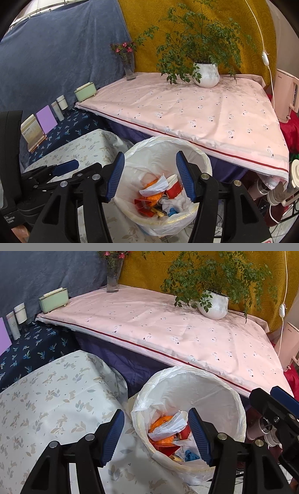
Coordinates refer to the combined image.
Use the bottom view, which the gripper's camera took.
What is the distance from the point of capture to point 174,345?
362mm

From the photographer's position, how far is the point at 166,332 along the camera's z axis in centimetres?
42.6

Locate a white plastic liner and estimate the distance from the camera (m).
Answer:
(207, 386), 0.342 m

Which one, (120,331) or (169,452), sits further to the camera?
(120,331)

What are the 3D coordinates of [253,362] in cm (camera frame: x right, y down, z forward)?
(35.5, -3.8, 35.9)

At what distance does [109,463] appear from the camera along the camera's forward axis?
18.0 centimetres

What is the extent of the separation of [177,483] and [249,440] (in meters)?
0.535

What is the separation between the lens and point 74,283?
0.737 meters

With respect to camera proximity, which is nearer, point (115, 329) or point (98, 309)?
point (115, 329)

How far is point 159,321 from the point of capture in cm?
48.6

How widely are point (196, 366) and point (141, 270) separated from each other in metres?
0.931

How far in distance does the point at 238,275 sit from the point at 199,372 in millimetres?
655

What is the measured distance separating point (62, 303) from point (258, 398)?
96.7 centimetres

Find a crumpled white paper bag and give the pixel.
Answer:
(172, 426)

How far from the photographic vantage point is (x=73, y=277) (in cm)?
69.8

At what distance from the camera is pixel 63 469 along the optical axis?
5.0 centimetres

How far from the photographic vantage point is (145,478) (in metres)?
0.165

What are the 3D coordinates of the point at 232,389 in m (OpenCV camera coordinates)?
(0.208, 0.042, 0.288)

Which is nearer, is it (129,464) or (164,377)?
(129,464)
